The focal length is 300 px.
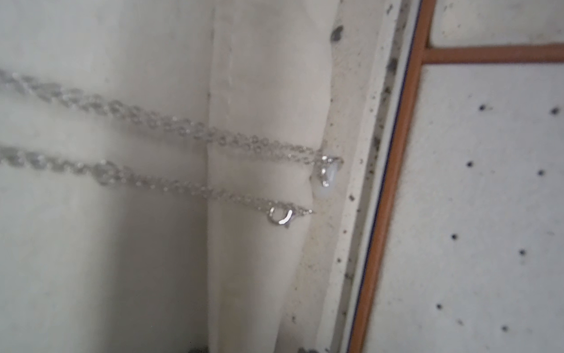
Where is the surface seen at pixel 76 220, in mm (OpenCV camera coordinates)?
(-45, 9, 60)

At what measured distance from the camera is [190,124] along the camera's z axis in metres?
0.074

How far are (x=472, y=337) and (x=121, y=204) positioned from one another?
9.4 cm

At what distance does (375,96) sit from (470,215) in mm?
39

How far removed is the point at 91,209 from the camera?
62 mm

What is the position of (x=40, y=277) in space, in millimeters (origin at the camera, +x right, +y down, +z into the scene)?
(-51, 20, 57)

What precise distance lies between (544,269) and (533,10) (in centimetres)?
6.0

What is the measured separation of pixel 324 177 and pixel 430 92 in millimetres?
35

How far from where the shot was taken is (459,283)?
85 millimetres

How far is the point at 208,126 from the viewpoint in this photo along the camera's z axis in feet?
0.257

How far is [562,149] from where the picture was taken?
0.082 meters

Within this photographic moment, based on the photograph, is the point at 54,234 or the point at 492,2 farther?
the point at 492,2

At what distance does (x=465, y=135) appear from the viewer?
0.087 metres

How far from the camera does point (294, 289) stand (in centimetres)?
9.7

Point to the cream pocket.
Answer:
[249, 252]

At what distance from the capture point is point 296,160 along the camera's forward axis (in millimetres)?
91

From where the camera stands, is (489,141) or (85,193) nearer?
(85,193)
